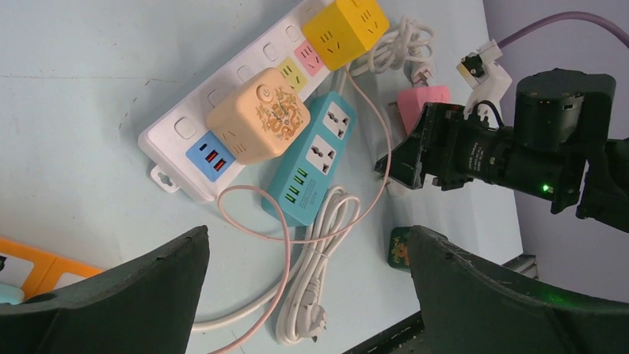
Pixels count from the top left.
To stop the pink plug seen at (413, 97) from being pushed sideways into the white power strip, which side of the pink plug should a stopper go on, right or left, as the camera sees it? Left
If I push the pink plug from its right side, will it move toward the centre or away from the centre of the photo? Toward the centre
